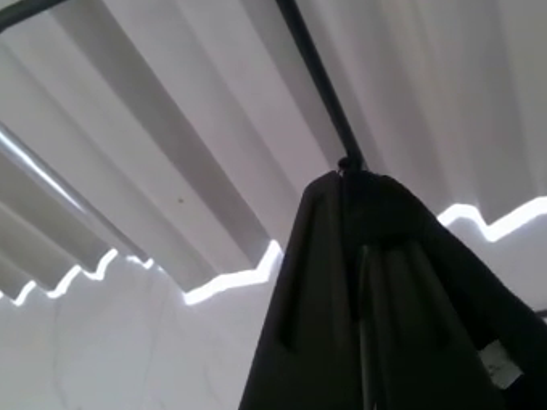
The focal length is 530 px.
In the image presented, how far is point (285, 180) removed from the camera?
1426 mm

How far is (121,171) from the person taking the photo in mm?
1406

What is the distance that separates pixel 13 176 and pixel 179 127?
670 mm

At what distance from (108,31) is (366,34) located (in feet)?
1.768

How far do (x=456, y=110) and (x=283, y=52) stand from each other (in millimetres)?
420

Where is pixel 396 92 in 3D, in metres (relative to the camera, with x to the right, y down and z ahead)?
(0.288, -0.261, 1.202)

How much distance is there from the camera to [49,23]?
1063 millimetres

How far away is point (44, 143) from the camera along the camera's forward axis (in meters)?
1.376

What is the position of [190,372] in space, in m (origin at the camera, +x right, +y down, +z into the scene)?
(-0.238, 0.490, 1.542)

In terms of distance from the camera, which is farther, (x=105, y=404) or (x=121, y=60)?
(x=105, y=404)

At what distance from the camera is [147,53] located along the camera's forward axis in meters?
1.133

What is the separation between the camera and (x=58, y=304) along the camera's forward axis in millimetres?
1951

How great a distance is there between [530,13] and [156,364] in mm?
1363

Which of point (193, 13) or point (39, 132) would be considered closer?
point (193, 13)

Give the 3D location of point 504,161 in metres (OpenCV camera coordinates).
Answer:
(0.580, -0.108, 1.280)

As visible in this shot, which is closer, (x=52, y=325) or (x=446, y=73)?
(x=446, y=73)

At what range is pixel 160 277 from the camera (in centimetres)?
181.5

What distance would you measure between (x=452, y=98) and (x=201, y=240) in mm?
825

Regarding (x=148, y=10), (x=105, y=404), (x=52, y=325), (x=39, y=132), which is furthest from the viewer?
(x=52, y=325)

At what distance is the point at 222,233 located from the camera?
155.7cm

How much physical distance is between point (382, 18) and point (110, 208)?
923 mm

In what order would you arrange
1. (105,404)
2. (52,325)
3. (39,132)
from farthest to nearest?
(52,325) > (105,404) > (39,132)

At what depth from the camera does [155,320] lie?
1710 mm
